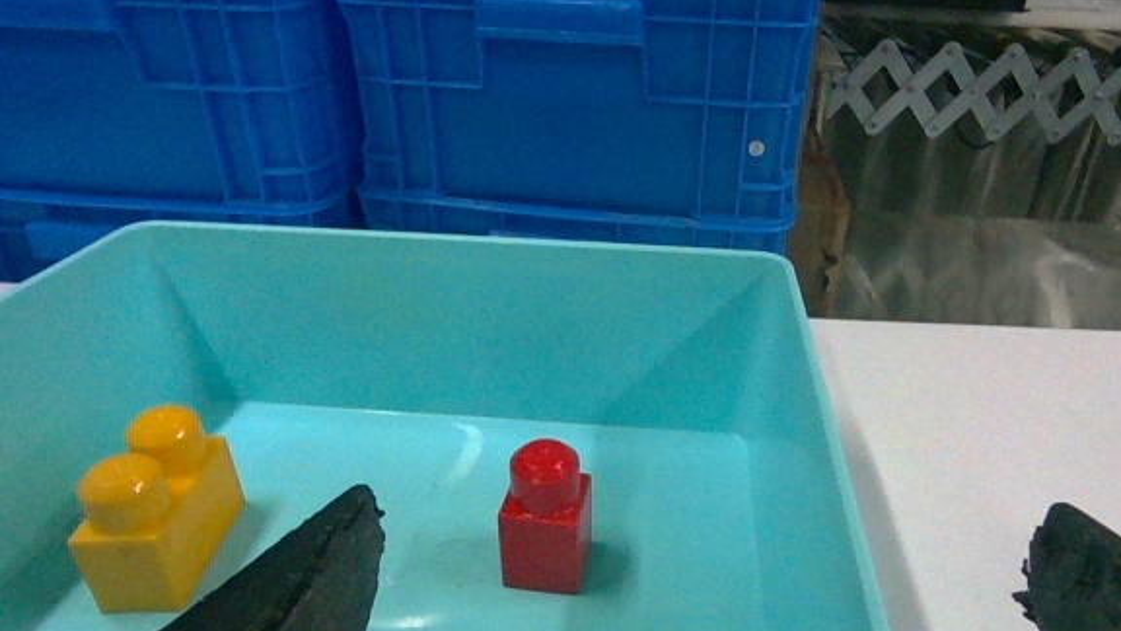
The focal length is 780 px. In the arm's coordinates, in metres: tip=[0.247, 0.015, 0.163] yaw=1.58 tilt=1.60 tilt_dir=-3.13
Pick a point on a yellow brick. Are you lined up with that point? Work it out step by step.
Yellow brick: at (156, 507)
Going straight down, the gripper lands: below the picture
Gap right in the picture ~ -0.179 m
Gap up in the picture ~ 0.134 m
Picture right, in the arm's axes = (cos(yaw), sin(yaw)) = (cos(1.58), sin(1.58)) = (-0.009, 1.000)
Picture up, in the arm's axes = (-sin(yaw), cos(yaw)) = (-1.000, -0.009)
Move = gap right * picture right + gap up * picture up = -0.179 * (-0.009, 1.000) + 0.134 * (-1.000, -0.009) = (-0.132, -0.180) m
New position = tip + move = (0.247, 0.015) + (-0.132, -0.180) = (0.115, -0.165) m
Length of the move = sqrt((-0.132)**2 + (-0.180)**2) = 0.223 m
Lined up (within 0.02 m)? 0.223 >= 0.02, so no
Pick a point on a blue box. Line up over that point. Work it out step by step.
Blue box: at (837, 499)
Going straight down, the gripper lands: below the picture
Gap right in the picture ~ 0.047 m
Gap up in the picture ~ 0.094 m
Picture right, in the arm's axes = (cos(yaw), sin(yaw)) = (cos(1.58), sin(1.58)) = (-0.009, 1.000)
Picture up, in the arm's axes = (-sin(yaw), cos(yaw)) = (-1.000, -0.009)
Move = gap right * picture right + gap up * picture up = 0.047 * (-0.009, 1.000) + 0.094 * (-1.000, -0.009) = (-0.094, 0.046) m
New position = tip + move = (0.247, 0.015) + (-0.094, 0.046) = (0.153, 0.061) m
Length of the move = sqrt((-0.094)**2 + 0.046**2) = 0.105 m
Lined up to begin with (within 0.02 m)? 0.105 >= 0.02, so no
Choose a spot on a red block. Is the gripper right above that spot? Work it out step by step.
Red block: at (545, 517)
Going straight down, the gripper lands: below the picture
Gap right in the picture ~ -0.043 m
Gap up in the picture ~ 0.143 m
Picture right, in the arm's axes = (cos(yaw), sin(yaw)) = (cos(1.58), sin(1.58)) = (-0.009, 1.000)
Picture up, in the arm's axes = (-sin(yaw), cos(yaw)) = (-1.000, -0.009)
Move = gap right * picture right + gap up * picture up = -0.043 * (-0.009, 1.000) + 0.143 * (-1.000, -0.009) = (-0.143, -0.044) m
New position = tip + move = (0.247, 0.015) + (-0.143, -0.044) = (0.104, -0.029) m
Length of the move = sqrt((-0.143)**2 + (-0.044)**2) = 0.150 m
Lined up (within 0.02 m)? 0.150 >= 0.02, so no
